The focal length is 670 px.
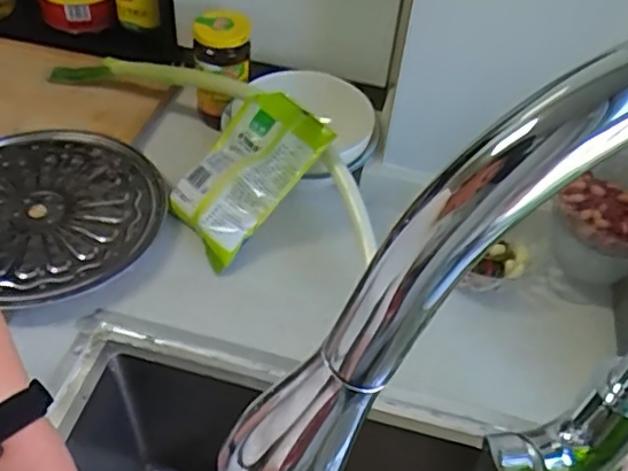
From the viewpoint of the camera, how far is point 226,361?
0.604 metres

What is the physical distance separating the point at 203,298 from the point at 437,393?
0.235 m

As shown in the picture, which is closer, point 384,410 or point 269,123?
point 384,410

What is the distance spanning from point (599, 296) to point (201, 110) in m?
0.484

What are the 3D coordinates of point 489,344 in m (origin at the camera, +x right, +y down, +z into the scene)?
(0.166, 0.102, 0.632)

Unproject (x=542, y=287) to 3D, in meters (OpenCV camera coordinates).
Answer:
(0.237, 0.054, 0.697)

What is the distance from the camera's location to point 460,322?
64.2cm

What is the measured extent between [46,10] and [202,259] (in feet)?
1.457

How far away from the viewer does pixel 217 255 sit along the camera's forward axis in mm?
665

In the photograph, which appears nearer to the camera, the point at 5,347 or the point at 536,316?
the point at 5,347

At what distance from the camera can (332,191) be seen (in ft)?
2.463

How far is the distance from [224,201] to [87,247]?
0.453 feet

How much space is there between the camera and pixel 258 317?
0.634 meters

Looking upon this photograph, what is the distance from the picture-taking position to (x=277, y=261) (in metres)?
0.690

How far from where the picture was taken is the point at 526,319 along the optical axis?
65.6 centimetres

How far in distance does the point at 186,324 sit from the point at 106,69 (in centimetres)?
34.5

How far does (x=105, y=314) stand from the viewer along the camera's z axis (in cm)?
61.9

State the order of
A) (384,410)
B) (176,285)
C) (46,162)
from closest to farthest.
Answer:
(384,410) < (176,285) < (46,162)

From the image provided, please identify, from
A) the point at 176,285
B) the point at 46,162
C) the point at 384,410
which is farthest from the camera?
the point at 46,162

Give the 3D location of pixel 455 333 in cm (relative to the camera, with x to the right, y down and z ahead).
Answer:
(13.4, 9.3, 63.4)

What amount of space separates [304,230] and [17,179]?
1.024ft

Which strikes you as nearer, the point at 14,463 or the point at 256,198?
the point at 14,463

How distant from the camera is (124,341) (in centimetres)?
60.1
